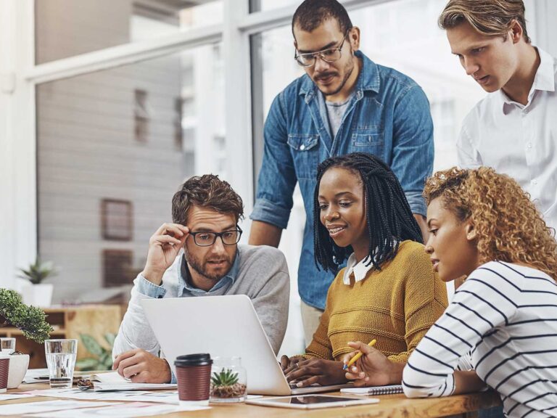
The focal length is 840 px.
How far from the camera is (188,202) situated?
2.34 metres

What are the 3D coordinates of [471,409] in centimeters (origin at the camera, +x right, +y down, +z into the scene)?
(37, 38, 161)

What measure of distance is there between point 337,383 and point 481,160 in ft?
2.70

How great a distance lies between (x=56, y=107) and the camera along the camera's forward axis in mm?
5123

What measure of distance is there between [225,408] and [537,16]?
223cm

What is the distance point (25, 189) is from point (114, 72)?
0.97m

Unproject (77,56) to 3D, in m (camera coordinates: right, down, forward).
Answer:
(-1.18, -0.90, 4.95)

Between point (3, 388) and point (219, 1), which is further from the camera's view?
point (219, 1)

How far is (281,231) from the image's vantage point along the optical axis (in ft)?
10.0

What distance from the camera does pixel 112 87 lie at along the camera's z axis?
4825 mm

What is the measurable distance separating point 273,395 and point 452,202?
0.54 meters

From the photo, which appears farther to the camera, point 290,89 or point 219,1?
point 219,1

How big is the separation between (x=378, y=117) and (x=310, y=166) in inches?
12.2

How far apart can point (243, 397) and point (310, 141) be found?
1515 mm

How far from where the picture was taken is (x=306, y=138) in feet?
9.80

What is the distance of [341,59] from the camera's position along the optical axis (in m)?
2.79

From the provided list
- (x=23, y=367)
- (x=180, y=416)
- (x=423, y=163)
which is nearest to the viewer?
(x=180, y=416)

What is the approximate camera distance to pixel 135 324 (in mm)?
2262

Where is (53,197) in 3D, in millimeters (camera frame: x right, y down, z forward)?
(-1375, -69, 5131)

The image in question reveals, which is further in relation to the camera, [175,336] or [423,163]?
[423,163]

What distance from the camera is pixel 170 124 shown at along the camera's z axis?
180 inches

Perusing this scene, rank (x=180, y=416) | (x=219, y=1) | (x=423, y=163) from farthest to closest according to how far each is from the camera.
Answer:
(x=219, y=1) > (x=423, y=163) > (x=180, y=416)

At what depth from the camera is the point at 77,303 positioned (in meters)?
4.89
